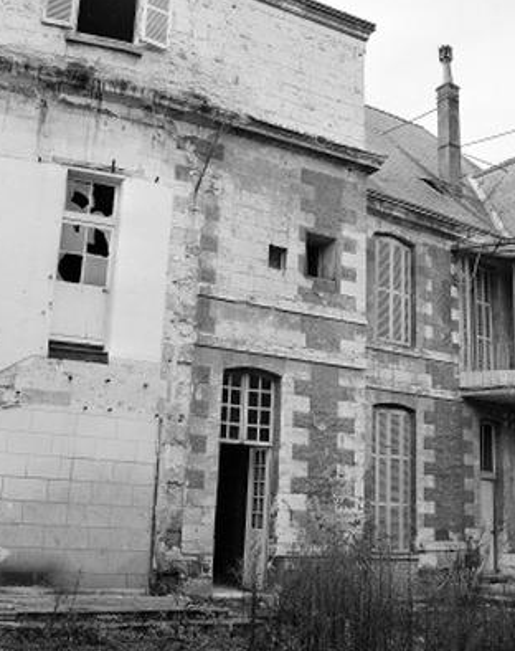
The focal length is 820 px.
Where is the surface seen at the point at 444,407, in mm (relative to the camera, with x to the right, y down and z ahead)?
(3546, 1545, 15634)

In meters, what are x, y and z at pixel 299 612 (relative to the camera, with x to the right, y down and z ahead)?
(0.34, 2.35, 6.76)

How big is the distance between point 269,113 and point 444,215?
4.71 m

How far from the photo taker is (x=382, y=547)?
7.91 meters

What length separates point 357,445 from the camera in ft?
43.4

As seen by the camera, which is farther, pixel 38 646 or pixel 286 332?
pixel 286 332

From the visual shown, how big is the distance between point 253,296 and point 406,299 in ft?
14.2

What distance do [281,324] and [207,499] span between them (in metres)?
2.96

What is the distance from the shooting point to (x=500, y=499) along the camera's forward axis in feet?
53.8

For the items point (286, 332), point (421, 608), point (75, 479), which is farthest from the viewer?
point (286, 332)

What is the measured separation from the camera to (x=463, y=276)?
16.8 m

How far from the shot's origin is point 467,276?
1689 centimetres

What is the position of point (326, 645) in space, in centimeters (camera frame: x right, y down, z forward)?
(49, 230, 594)

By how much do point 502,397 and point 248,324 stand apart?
19.5ft

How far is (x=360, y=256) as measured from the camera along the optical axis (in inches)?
548

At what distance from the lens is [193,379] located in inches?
465

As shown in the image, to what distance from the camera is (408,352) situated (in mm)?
15223

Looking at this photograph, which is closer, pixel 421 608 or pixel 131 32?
pixel 421 608

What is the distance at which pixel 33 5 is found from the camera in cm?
1192

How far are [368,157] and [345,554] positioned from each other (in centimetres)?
851

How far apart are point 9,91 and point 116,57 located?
184cm

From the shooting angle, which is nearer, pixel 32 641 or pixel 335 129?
pixel 32 641

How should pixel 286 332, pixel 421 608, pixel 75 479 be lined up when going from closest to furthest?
pixel 421 608 → pixel 75 479 → pixel 286 332
